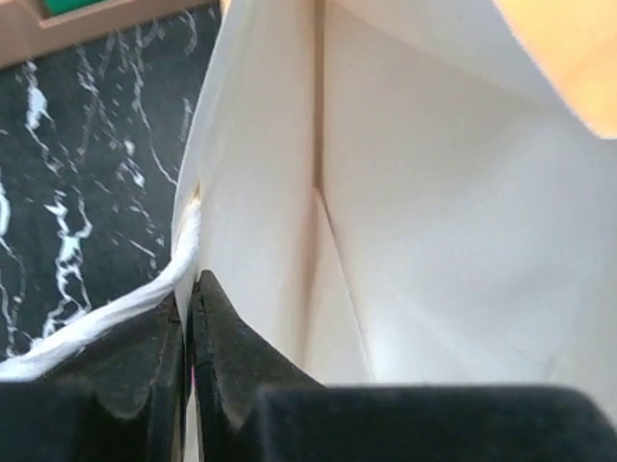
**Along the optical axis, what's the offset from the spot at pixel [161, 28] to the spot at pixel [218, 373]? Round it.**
-12 inches

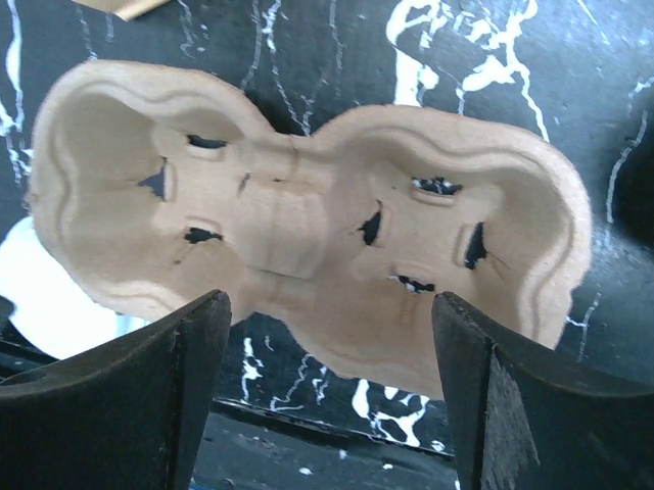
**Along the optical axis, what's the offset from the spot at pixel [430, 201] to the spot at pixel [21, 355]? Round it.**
4 inches

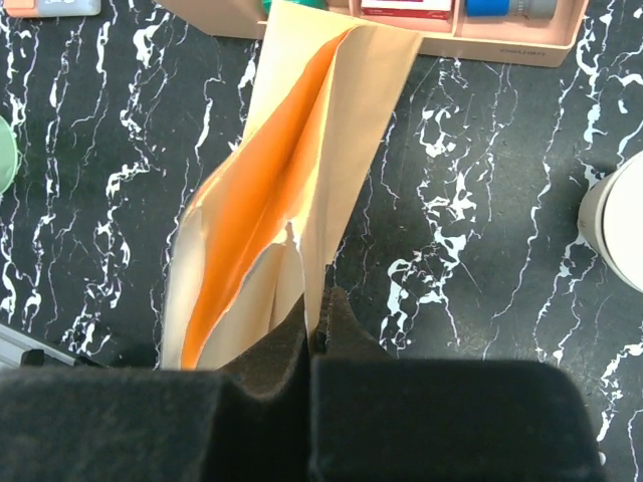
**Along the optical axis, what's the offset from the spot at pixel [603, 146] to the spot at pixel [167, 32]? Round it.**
5 inches

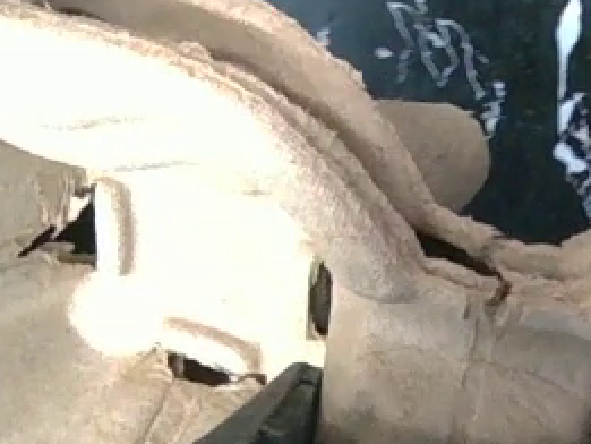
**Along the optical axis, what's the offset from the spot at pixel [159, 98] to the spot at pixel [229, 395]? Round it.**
2 inches

